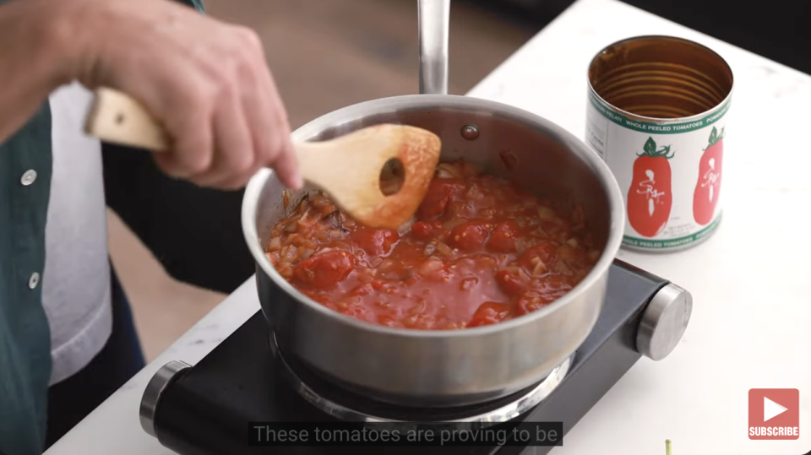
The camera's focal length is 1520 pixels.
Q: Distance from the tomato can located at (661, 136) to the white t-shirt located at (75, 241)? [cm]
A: 48.9 cm
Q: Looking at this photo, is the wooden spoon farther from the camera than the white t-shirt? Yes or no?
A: No
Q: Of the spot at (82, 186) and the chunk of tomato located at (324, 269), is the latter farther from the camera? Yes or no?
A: No
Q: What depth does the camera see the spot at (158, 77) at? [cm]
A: 82.6 cm
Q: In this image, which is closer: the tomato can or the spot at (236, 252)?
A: The tomato can
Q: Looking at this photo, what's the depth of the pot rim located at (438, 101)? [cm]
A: 103.2 cm
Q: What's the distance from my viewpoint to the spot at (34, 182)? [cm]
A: 112.9 cm
